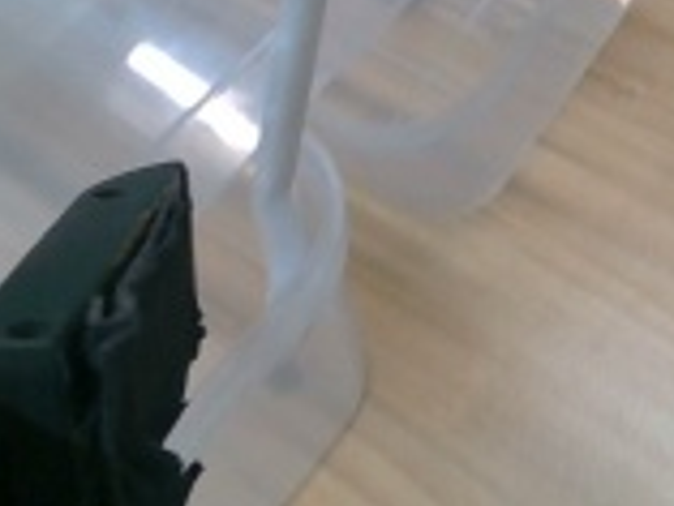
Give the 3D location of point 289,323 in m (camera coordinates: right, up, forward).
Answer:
(-0.011, -0.016, 0.221)

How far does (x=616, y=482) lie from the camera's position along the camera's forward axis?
0.938ft

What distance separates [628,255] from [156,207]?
26.2 cm

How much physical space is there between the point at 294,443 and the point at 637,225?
142 mm

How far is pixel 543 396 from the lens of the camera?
0.990 feet

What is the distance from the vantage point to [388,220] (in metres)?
0.342

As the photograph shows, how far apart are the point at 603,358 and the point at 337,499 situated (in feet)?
0.316

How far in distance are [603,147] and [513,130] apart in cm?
3.9

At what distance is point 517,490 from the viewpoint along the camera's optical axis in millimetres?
288

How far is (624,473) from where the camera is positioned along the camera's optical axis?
286mm

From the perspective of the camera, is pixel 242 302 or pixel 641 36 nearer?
pixel 242 302

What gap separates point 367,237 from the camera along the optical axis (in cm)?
34.0

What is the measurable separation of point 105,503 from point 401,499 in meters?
0.225

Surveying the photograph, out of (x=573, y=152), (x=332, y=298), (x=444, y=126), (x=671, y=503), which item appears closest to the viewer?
(x=332, y=298)

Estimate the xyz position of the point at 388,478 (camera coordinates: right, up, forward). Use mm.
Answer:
(16, -69, 296)

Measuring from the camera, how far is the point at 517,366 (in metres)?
0.308

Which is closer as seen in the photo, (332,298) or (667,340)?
(332,298)

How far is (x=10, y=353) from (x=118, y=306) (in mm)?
10

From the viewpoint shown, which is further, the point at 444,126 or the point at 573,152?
the point at 573,152

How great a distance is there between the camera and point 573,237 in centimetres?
32.9

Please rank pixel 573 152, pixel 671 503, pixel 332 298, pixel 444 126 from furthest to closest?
pixel 573 152 → pixel 444 126 → pixel 671 503 → pixel 332 298

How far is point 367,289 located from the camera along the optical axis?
12.97 inches

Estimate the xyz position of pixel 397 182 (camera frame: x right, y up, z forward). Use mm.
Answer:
(22, 26, 343)
